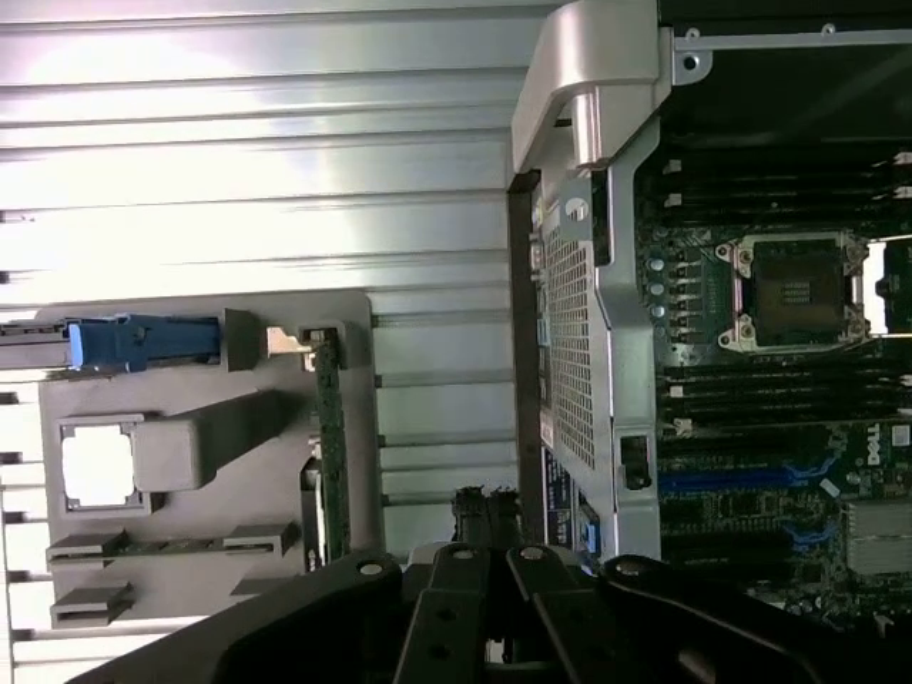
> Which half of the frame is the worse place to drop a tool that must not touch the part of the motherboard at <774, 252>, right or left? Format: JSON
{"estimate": "right"}
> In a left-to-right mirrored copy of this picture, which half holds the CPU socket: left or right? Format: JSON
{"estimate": "left"}
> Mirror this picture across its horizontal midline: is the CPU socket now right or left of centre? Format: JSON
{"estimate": "right"}
